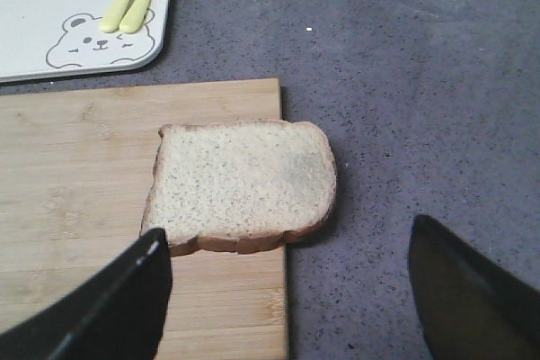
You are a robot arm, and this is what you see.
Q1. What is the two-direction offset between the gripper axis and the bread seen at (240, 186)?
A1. left: 3.7 cm, down: 7.9 cm

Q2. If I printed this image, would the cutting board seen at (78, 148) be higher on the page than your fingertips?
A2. yes

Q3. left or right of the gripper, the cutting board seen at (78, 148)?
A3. left

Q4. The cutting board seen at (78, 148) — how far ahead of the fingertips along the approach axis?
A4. ~24.8 cm

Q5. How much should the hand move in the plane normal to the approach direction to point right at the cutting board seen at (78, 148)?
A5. left: 17.9 cm, down: 7.3 cm

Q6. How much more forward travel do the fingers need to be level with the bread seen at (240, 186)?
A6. ~19.2 cm

